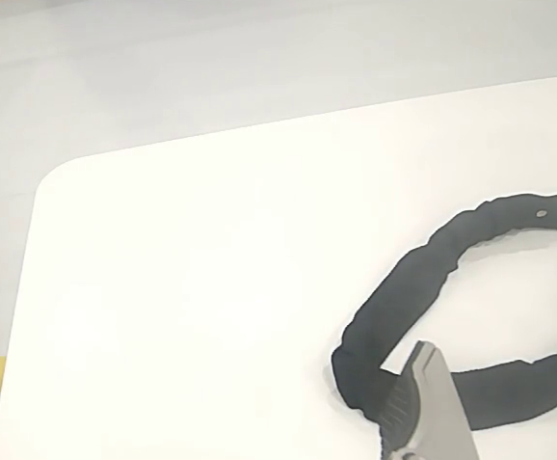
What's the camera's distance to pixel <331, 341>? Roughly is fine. 34 centimetres
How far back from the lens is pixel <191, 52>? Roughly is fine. 202 centimetres
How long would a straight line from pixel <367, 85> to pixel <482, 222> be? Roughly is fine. 150 centimetres
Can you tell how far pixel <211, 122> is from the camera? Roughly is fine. 169 centimetres
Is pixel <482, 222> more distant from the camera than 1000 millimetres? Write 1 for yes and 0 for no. 0
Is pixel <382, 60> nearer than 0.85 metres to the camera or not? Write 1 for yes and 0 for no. 0
